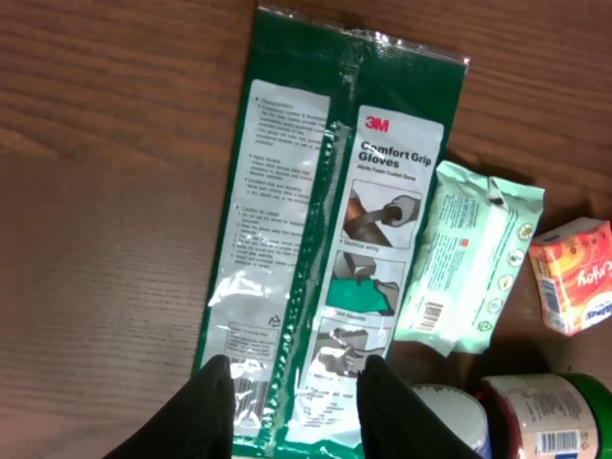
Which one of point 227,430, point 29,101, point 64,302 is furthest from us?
point 64,302

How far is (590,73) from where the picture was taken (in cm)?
30.3

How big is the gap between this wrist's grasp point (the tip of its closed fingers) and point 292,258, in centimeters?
18.2

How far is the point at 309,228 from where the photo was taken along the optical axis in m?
0.274

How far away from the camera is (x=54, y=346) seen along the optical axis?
0.273 m

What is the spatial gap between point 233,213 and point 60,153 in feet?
0.371

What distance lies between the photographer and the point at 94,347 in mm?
277

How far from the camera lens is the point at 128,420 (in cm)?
29.1

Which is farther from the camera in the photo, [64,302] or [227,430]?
[64,302]

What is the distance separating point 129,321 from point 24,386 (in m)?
0.084

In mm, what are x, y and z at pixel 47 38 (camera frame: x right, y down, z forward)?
(-153, -113, 239)

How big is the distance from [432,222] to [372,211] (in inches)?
1.69

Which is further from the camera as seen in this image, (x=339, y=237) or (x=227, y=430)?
(x=339, y=237)

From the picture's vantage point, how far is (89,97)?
0.816 feet

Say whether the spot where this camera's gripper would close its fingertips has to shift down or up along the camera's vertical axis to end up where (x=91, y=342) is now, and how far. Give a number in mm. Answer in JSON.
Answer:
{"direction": "down", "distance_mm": 43}

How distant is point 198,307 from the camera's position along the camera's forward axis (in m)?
0.284

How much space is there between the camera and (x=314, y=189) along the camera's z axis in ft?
0.887

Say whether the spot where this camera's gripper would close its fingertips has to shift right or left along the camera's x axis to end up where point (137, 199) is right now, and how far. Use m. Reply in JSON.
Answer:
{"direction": "left", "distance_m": 0.106}

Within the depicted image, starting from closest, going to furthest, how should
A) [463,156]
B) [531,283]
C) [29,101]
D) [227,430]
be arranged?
[227,430], [29,101], [463,156], [531,283]

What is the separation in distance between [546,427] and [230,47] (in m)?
0.321

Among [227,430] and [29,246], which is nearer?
[227,430]

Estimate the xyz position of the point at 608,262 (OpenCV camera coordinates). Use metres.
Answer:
(0.218, 0.023, 0.302)

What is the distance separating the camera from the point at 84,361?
27.8 cm

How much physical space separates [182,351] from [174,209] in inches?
3.95

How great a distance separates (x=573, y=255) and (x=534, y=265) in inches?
1.01

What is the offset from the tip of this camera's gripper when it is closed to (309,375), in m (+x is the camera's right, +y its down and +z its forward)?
(0.005, 0.068, 0.193)

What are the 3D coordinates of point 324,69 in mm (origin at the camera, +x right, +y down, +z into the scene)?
(11, -102, 264)
